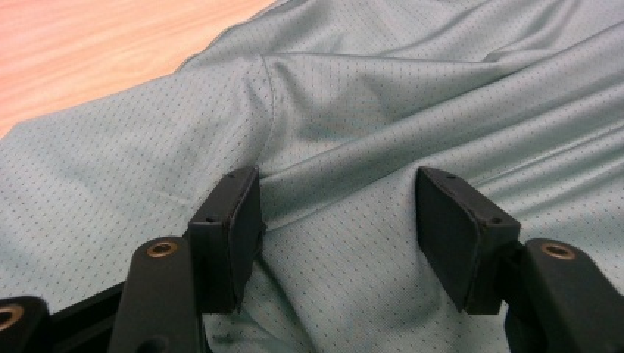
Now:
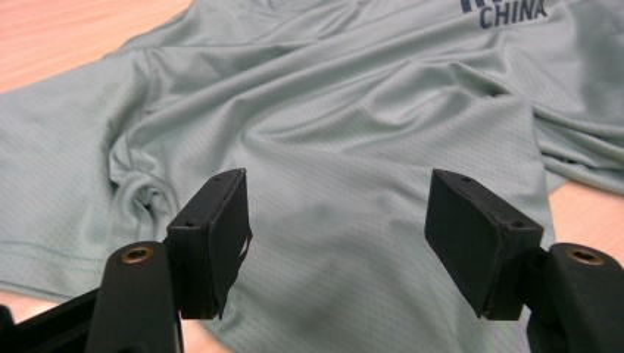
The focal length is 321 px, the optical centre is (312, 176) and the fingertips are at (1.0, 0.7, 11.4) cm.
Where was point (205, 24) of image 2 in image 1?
[337, 8]
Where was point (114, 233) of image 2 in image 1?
out of view
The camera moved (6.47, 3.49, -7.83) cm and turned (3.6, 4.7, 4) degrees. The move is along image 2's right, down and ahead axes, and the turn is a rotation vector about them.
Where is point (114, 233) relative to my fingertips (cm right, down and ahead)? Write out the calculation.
Match in image 1: out of view, so can't triangulate
Depth by eye ≈ 16.2 cm
Right of the camera = (x − centre x) × depth ÷ focal length = (114 − 312) × 16.2 ÷ 321 = -10.0 cm
Down from the camera = (y − centre y) × depth ÷ focal length = (233 − 176) × 16.2 ÷ 321 = 2.9 cm
From the fingertips = (right, down, depth) − fingertips = (-10.0, 2.9, 16.2) − (1.0, 0.7, 11.4) = (-11.0, 2.2, 4.8) cm
Between the fingers? no
